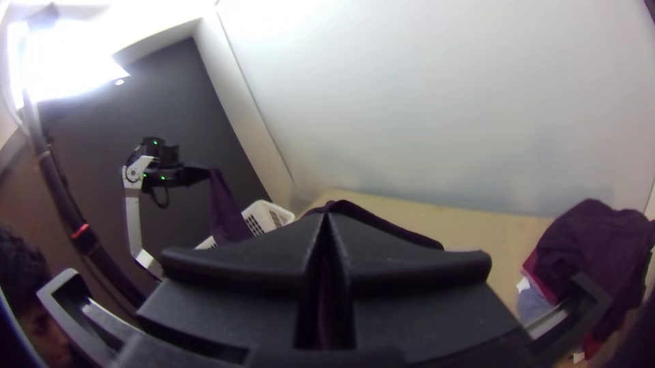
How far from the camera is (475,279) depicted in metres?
0.04

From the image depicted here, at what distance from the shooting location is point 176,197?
1428 millimetres

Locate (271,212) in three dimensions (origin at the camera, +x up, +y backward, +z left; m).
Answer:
(-0.325, -1.307, 0.326)

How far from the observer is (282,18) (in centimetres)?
85.5

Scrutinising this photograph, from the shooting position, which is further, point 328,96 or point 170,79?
point 170,79

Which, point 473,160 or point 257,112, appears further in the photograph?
point 257,112

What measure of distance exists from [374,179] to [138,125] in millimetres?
1619

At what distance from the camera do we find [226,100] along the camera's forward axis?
1.60m

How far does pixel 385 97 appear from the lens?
75.5cm

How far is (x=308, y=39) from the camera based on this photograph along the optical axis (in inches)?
32.91

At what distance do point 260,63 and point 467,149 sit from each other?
102.5 centimetres

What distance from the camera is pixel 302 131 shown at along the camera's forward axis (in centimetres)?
116.9

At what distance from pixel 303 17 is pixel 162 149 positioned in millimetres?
683

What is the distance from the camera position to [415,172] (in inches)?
32.57

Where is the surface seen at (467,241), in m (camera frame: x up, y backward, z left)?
(-0.249, -0.563, -0.404)

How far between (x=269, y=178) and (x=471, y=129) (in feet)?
4.93

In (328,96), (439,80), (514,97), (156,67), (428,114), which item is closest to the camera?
(514,97)

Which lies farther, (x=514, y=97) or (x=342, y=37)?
(x=342, y=37)

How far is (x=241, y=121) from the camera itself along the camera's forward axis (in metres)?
1.62

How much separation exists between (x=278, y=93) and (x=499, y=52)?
3.220 feet

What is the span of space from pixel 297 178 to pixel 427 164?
0.88 m

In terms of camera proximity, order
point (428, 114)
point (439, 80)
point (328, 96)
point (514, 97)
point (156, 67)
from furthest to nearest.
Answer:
point (156, 67) > point (328, 96) > point (428, 114) > point (439, 80) > point (514, 97)

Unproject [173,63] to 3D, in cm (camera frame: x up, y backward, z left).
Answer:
(71.2, -141.2, 118.7)
